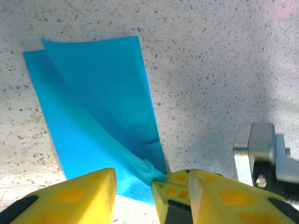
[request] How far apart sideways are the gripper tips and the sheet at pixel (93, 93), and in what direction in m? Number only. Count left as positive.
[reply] +0.051
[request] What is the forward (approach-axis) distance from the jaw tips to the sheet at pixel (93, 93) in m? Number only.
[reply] 0.080
